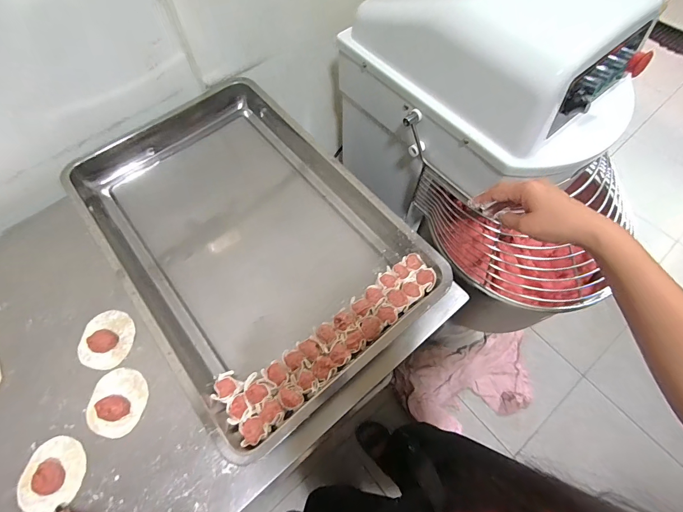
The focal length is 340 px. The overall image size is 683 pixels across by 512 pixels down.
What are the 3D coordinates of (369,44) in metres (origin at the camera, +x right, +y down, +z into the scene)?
(0.053, -0.401, 0.638)

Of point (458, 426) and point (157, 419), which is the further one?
point (458, 426)

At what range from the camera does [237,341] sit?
50.3cm

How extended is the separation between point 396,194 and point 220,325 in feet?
1.696

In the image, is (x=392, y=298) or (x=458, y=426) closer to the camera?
(x=392, y=298)

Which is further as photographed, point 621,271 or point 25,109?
point 25,109

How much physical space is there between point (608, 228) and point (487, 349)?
100.3 cm

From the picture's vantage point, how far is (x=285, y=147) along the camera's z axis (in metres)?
0.657

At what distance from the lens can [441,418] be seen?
1147mm

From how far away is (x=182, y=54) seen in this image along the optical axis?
0.616 metres

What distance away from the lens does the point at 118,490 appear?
0.424m

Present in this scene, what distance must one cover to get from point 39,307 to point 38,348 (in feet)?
0.227

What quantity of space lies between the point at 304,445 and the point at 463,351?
905 mm

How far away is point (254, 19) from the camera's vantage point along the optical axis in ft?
2.159

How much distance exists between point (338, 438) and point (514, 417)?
1.941 feet

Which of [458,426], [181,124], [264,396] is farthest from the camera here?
[458,426]

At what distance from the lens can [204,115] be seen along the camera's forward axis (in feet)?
2.212

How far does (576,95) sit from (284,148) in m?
0.482

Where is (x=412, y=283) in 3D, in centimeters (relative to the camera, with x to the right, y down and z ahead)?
(10.5, 4.0, 50.5)

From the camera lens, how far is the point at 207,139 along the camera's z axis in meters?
0.689

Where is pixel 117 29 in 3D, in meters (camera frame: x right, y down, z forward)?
(-0.367, -0.372, 0.549)

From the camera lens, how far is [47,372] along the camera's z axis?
47.7 cm

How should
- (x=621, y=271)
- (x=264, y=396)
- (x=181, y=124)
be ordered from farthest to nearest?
(x=181, y=124)
(x=264, y=396)
(x=621, y=271)
